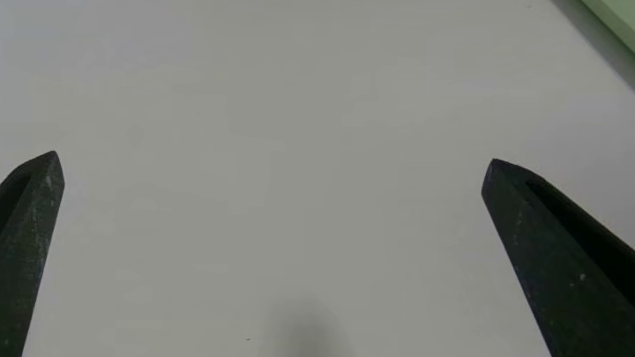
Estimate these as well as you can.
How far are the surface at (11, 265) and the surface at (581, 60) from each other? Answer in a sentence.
The Euclidean distance from the surface at (11, 265) to the surface at (581, 60) measures 0.294 m.

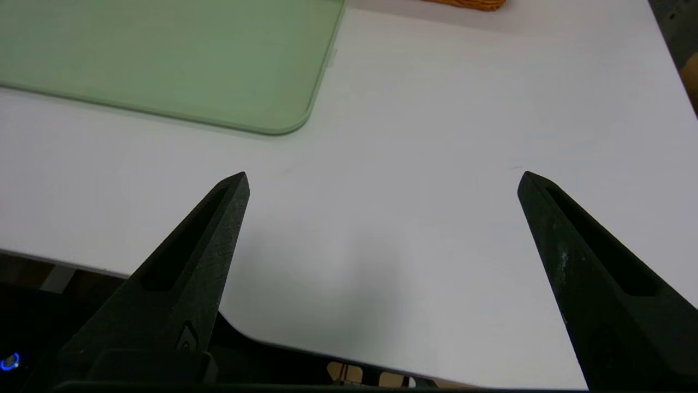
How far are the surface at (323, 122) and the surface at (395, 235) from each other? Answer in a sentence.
The Euclidean distance from the surface at (323, 122) to the surface at (395, 235) measures 0.132 m.

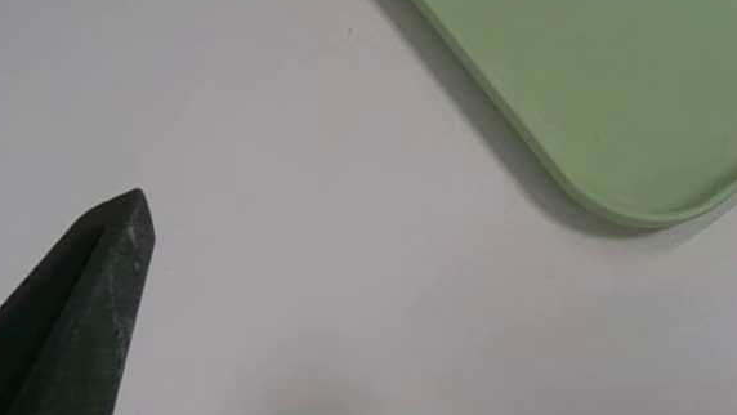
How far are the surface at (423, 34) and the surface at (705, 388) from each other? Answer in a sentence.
The Euclidean distance from the surface at (423, 34) to the surface at (705, 388) measures 0.147 m.

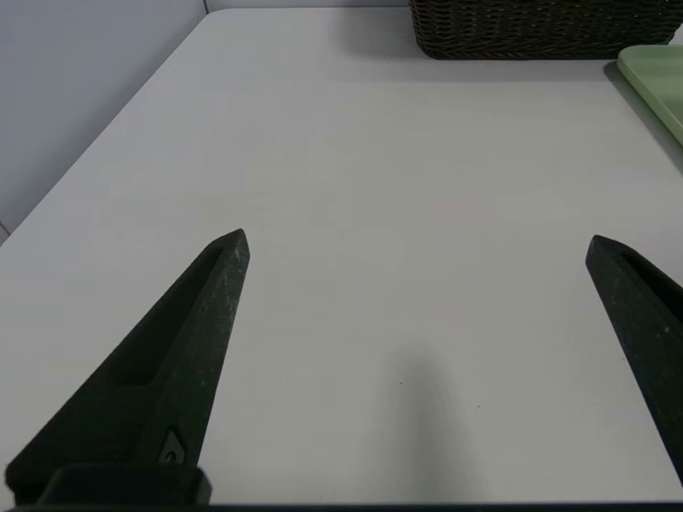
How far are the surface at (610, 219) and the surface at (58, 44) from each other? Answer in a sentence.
The Euclidean distance from the surface at (610, 219) to the surface at (58, 44) measures 0.393 m.

